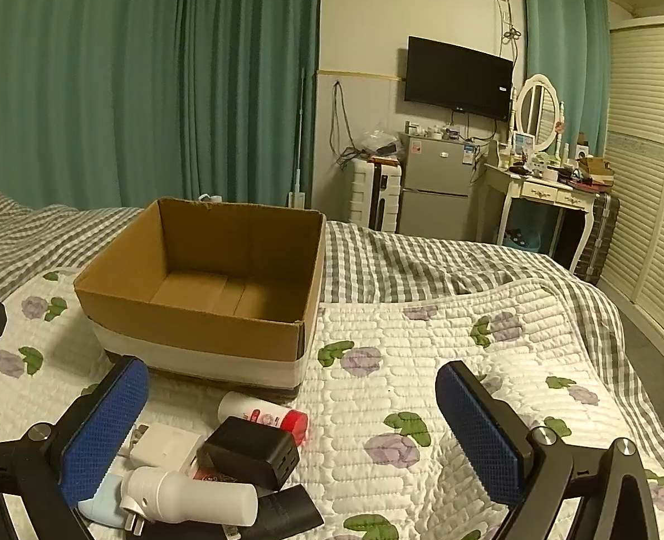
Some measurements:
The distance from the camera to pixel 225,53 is 1.87 m.
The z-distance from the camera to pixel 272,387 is 0.30 m.
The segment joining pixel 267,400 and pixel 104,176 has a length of 1.50 m.
